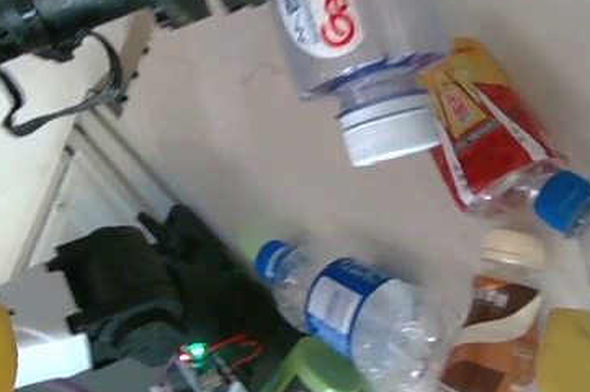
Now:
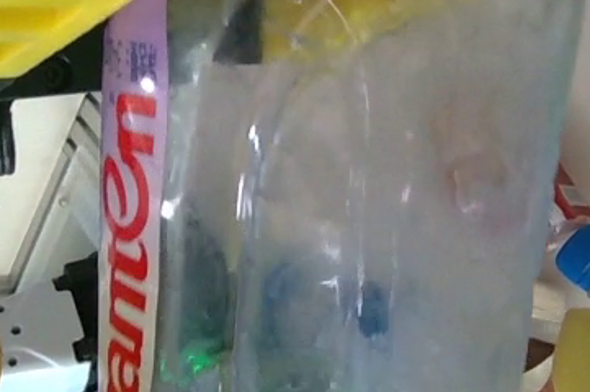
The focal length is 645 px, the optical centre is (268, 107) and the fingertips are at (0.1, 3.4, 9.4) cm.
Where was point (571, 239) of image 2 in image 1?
[546, 184]
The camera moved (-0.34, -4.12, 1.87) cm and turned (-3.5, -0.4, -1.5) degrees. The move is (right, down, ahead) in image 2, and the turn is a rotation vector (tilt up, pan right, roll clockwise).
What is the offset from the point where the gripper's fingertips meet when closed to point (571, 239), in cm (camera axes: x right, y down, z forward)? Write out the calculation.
Same point in image 1: (546, 184)
Lens distortion: small
Without the rotation = (546, 184) rotated by (3.5, 0.4, 1.5) degrees = (548, 152)
Shift in y = 152 − 239 = -87 px
Pixels from centre = 152 − 107 = 45 px
Depth = (focal length × move down − pixels from centre × move ahead) / shift = (645 × (-4.12) − 45 × 1.87) / (-87) = (-2657.4 − 84.15) / (-87) = -2741.55 / (-87) = 31.5 cm
Right of the camera = (x − centre x) × depth / focal length = (571 − 268) × 31.5 / 645 = 14.8 cm
Down from the camera = (y − centre y) × depth / focal length = (239 − 107) × 31.5 / 645 = 6.4 cm
From the fingertips = (right, down, depth) − fingertips = (14.8, 6.4, 31.5) − (0.1, 3.4, 9.4) = (14.7, 3.0, 22.1) cm
Between the fingers? no
